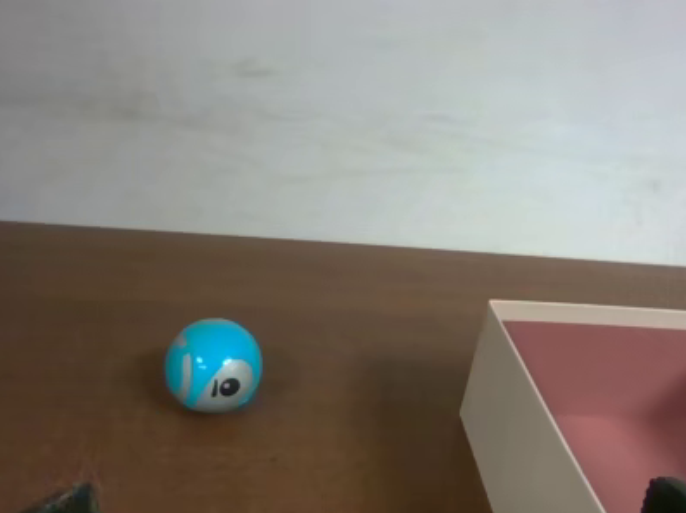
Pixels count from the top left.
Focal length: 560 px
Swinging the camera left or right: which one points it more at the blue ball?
left
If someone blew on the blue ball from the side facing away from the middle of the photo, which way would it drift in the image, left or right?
right
